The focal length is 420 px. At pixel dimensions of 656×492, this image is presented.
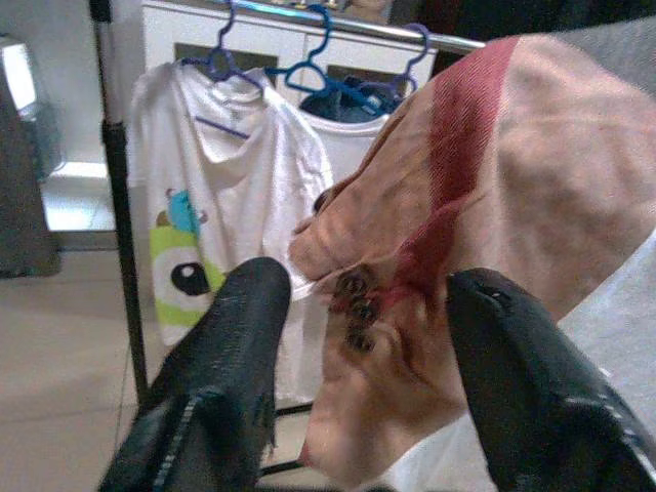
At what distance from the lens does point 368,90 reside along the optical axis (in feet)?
2.189

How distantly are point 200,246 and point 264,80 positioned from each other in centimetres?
27.3

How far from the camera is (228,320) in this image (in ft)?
0.237

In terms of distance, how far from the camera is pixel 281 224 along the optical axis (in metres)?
0.568

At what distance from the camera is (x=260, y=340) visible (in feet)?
0.230

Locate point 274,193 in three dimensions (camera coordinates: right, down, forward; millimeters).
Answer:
(-76, -72, 556)

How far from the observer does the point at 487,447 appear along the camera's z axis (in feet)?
0.258

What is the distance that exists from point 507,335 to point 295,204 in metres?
0.492

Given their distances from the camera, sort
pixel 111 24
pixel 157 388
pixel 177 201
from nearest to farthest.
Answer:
pixel 157 388
pixel 111 24
pixel 177 201

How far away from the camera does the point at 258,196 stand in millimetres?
571

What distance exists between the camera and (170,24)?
0.863 meters

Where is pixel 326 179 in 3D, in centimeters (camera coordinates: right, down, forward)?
(-0.6, -8.7, 53.5)

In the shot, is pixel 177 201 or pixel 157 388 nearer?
pixel 157 388

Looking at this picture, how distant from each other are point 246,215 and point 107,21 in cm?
27.8

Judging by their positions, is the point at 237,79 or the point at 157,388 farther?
the point at 237,79

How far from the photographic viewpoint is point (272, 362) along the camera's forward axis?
7.4 centimetres

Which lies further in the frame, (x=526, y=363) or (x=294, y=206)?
(x=294, y=206)

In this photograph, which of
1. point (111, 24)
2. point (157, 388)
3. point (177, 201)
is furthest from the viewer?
point (177, 201)

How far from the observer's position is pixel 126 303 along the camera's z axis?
2.177 ft

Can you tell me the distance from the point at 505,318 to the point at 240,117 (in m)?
0.538

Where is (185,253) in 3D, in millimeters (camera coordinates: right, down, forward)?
(-245, 11, 696)

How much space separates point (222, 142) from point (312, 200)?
15.4cm

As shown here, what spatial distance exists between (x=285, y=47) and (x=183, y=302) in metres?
0.622
